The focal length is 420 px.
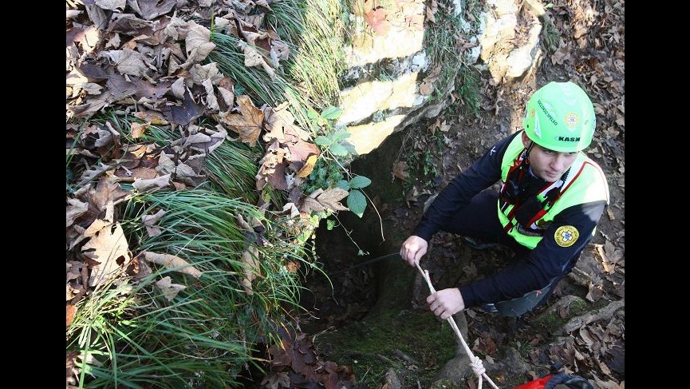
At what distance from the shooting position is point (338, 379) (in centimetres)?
278

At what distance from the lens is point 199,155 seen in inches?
98.4

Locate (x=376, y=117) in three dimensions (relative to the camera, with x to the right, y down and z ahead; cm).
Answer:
(31, -75, 405)

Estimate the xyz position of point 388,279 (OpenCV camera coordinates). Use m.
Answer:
(0.48, 0.94, 4.59)

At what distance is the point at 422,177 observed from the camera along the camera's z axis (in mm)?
4926

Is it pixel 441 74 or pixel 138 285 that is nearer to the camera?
pixel 138 285

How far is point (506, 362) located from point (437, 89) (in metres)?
2.74

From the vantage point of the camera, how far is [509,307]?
12.5ft

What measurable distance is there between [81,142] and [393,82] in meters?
2.74

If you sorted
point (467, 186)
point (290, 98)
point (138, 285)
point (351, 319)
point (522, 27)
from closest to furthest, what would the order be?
point (138, 285) < point (290, 98) < point (467, 186) < point (351, 319) < point (522, 27)

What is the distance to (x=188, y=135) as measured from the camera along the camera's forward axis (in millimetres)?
2574

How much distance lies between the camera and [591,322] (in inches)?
147

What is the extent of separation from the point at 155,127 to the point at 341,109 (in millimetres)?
1459

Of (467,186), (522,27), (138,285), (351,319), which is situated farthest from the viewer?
(522,27)

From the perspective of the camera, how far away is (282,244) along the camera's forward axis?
2609 mm

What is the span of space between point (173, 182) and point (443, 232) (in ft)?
10.5

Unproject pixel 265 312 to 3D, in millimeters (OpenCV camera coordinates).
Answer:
(-460, 681, 2395)

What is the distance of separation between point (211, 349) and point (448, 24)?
160 inches

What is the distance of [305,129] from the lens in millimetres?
3039

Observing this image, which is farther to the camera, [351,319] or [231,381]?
[351,319]

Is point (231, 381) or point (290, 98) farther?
point (290, 98)

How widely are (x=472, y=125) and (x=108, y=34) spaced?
13.1 feet

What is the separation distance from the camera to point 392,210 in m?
4.88
